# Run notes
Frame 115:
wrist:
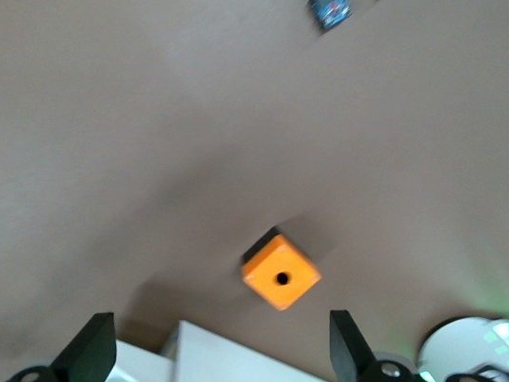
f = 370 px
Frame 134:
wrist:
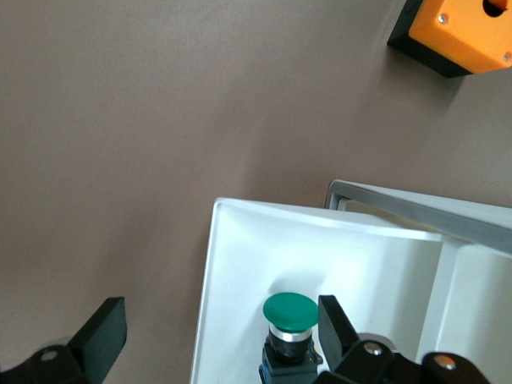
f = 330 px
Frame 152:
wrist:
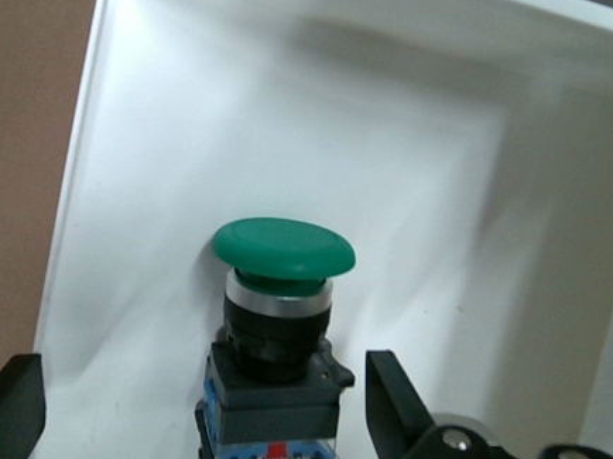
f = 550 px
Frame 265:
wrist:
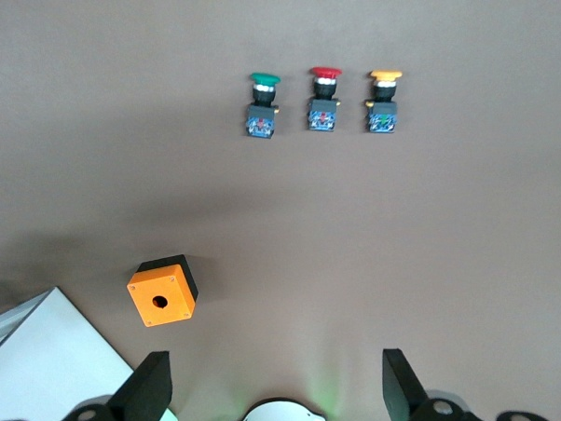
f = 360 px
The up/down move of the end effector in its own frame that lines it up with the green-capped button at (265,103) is 180 mm up.
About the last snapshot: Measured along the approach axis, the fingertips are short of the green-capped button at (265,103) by 322 mm.
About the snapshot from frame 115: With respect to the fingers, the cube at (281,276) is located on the right.
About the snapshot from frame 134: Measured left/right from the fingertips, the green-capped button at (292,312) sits 44 mm right.
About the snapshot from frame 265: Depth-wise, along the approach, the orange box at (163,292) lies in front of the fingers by 347 mm.
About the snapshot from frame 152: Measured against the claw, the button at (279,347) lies right.
